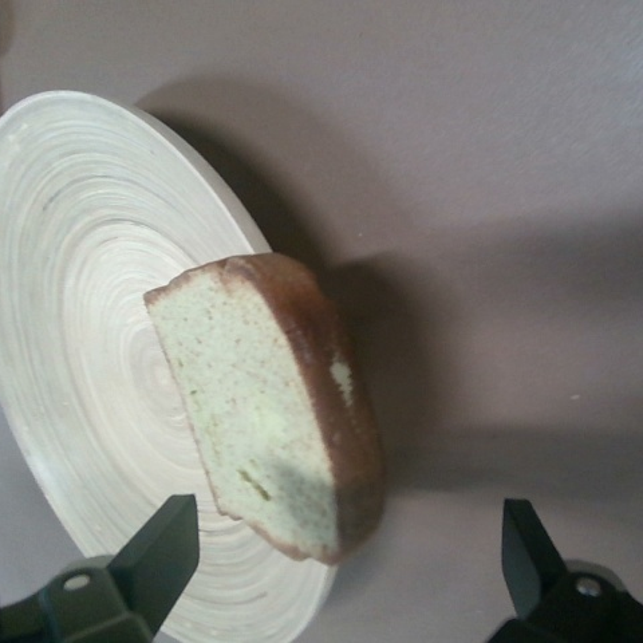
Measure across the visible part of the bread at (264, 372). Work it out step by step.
True size ≈ 10.2 cm
Edge pixels: (225, 260), (332, 563)
Apparent size = √((332 - 225)² + (563 - 260)²) = 321 px
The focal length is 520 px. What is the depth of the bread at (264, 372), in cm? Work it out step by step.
Depth = focal length · true size / apparent size = 520 · 10.2 / 321 = 16.5 cm
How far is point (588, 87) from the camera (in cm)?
15.2
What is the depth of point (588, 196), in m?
0.16
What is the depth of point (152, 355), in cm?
29.8
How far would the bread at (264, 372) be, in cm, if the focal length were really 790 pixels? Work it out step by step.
Depth = focal length · true size / apparent size = 790 · 10.2 / 321 = 25.1 cm
